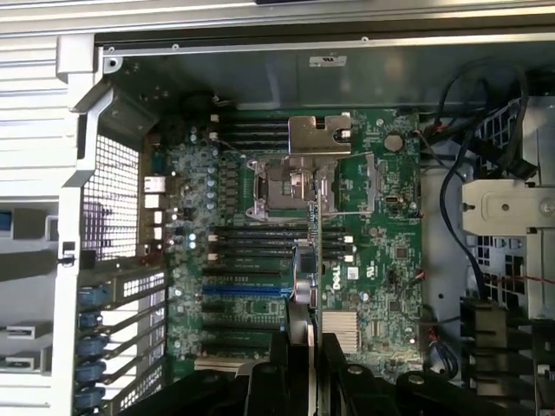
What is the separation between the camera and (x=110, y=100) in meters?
0.271

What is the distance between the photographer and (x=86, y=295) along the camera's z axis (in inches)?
10.12

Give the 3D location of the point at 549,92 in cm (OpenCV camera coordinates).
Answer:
(24.4, -10.8, 30.3)

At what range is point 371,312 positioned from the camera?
37.5 cm

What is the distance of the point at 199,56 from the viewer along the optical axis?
26.6cm

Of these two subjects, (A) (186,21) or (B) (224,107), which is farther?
(A) (186,21)

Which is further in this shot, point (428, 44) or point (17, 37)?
point (17, 37)

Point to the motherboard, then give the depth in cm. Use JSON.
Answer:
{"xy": [381, 251], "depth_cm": 37.8}

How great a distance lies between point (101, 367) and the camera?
27.3 cm

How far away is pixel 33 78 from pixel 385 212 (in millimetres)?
484

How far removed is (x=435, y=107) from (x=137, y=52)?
12.09 inches

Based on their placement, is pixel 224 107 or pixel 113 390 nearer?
pixel 113 390

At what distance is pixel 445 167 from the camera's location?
0.380 metres

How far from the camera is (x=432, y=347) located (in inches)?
14.55

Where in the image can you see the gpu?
(303, 269)

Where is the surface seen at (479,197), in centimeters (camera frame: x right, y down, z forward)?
(17.6, -1.3, 29.5)

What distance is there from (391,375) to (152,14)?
0.523 metres

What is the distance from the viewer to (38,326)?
1.324ft

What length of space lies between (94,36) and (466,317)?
0.398 meters
